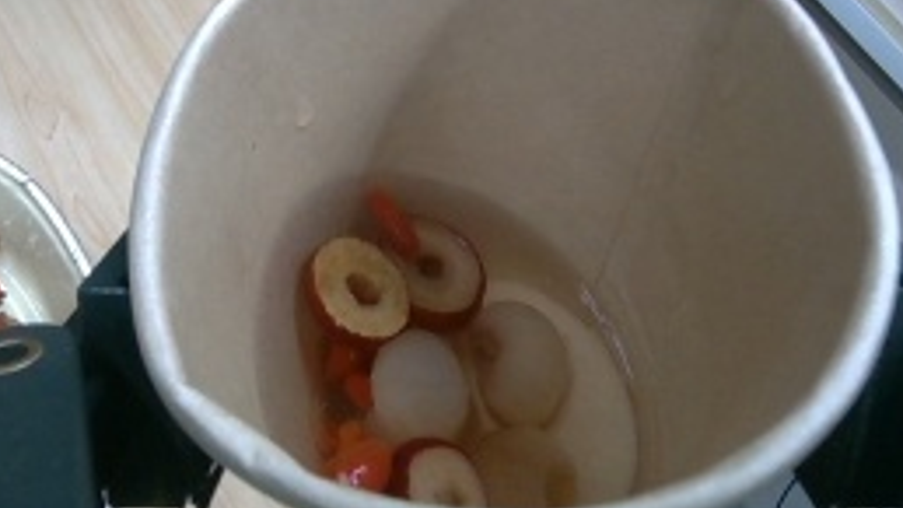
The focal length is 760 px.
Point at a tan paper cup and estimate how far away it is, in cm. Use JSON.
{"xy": [540, 57], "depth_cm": 11.5}
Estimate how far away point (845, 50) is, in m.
1.214
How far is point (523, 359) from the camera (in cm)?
13.0
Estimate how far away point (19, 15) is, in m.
0.453
